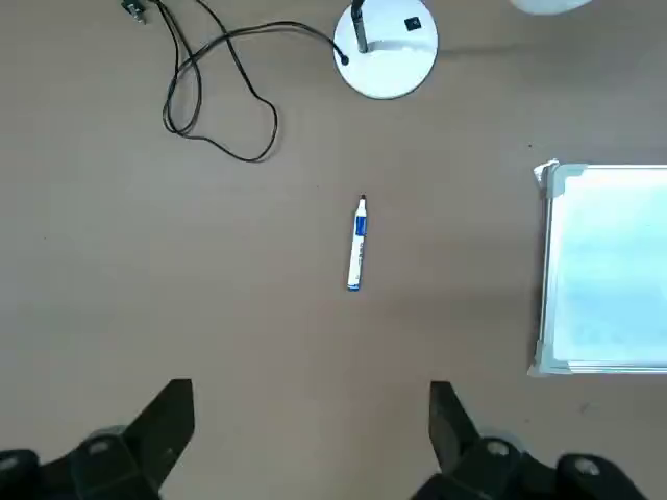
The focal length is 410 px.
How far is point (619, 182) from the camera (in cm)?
54.9
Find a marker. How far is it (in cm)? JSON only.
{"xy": [360, 218], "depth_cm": 56.9}
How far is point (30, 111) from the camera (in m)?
0.585
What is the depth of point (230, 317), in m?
0.603
